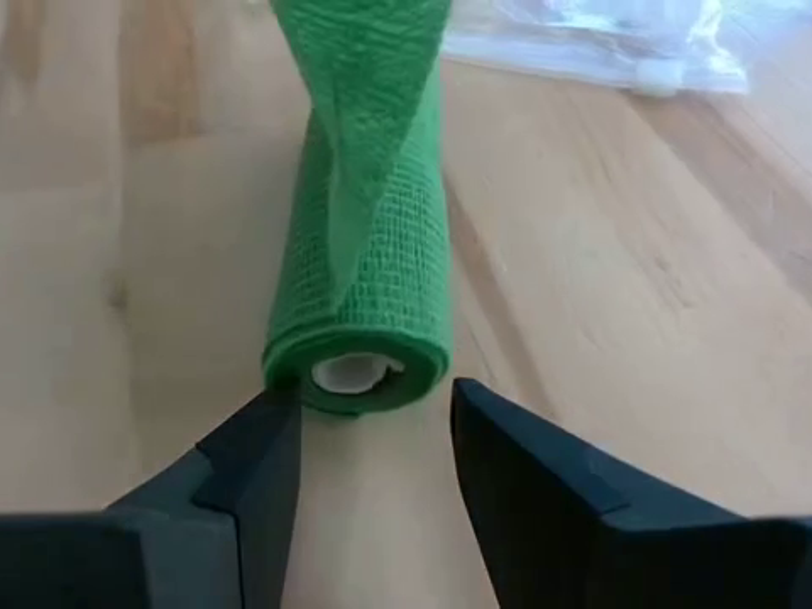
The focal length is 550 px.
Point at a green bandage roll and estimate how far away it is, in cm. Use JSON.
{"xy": [357, 345], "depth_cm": 9.9}
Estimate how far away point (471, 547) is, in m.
0.107
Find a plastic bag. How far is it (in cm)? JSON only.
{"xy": [643, 44], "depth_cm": 20.5}
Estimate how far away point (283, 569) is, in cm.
8.9
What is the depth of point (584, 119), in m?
0.185
